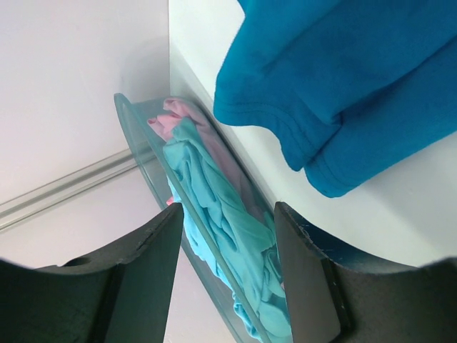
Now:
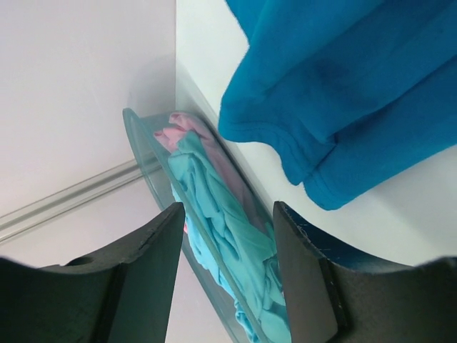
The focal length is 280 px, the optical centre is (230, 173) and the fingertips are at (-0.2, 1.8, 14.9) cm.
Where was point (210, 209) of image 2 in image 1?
[206, 198]
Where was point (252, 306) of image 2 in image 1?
[250, 298]
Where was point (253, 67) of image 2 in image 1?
[250, 38]
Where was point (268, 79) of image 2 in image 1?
[266, 52]
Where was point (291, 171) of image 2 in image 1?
[291, 156]
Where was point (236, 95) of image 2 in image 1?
[231, 72]
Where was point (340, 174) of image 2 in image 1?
[346, 158]
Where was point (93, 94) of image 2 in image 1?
[81, 78]
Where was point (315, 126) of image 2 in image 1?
[319, 105]
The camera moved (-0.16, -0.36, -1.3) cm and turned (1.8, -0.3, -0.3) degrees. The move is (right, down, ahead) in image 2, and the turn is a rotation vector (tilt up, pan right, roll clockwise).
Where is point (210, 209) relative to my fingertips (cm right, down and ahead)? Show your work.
Match in image 1: (206, 198)
Lens distortion: small
With the camera's turn undone = (206, 198) rotated by (-1.8, 0.3, 0.3) degrees = (207, 207)
Disparity in x = 207 - 210 = -3 px, too small to triangulate
Depth ≈ 29.8 cm
Right of the camera = (x - centre x) · depth / focal length = (210 - 230) · 29.8 / 280 = -2.1 cm
Down from the camera = (y - centre y) · depth / focal length = (209 - 173) · 29.8 / 280 = 3.8 cm
Offset = (right, down, depth) - fingertips = (-2.1, 3.8, 29.8) - (-0.2, 1.8, 14.9) = (-1.9, 2.0, 14.9) cm
Between the fingers? no
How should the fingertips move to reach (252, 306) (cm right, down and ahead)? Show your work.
Match in image 1: (250, 298)
Lens distortion: small
With the camera's turn undone = (250, 298) rotated by (-1.8, 0.3, 0.3) degrees = (251, 309)
Disparity in y = 309 - 306 = 3 px, too small to triangulate
Depth ≈ 30.4 cm
Right of the camera ≈ 2.4 cm
Down from the camera ≈ 14.6 cm
Offset = (right, down, depth) - fingertips = (2.4, 14.6, 30.4) - (-0.2, 1.8, 14.9) = (2.6, 12.8, 15.5) cm
Between the fingers? no
